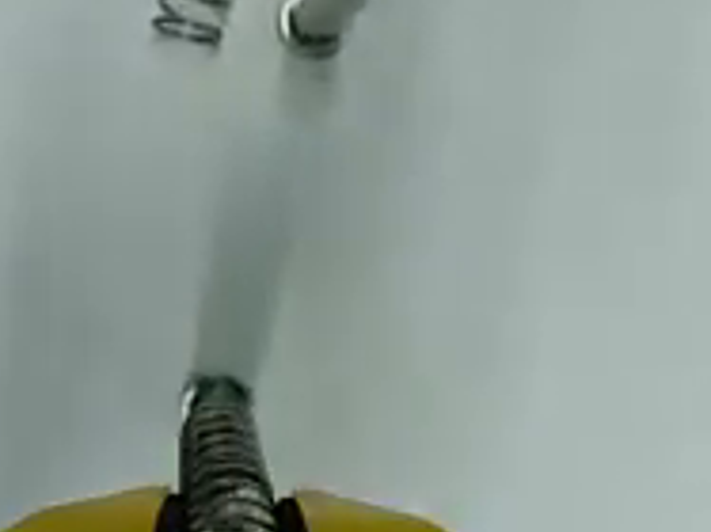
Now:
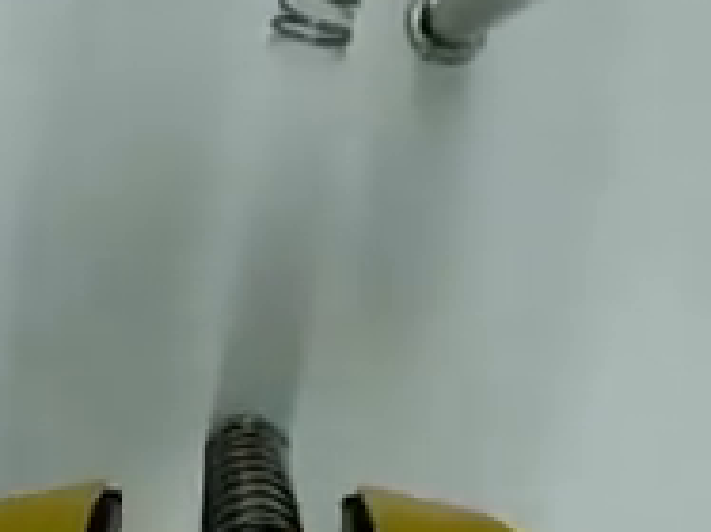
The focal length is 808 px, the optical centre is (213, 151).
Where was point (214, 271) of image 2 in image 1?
[105, 245]
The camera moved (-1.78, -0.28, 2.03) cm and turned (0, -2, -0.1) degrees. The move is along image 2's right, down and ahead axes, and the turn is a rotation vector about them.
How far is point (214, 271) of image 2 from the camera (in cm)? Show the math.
In image 1: (105, 245)
Lens distortion: small
Without the rotation = (105, 245) rotated by (0, 2, 0.1) degrees = (133, 244)
Disparity in x = 133 - 214 = -81 px
Pixels from centre = 133 - 213 = -80 px
Depth = (focal length × move right - pixels from centre × move ahead) / disparity = (808 × (-1.78) - (-80) × 2.03) / (-81) = (-1438.24 - (-162.4)) / (-81) = -1275.84 / (-81) = 15.8 cm
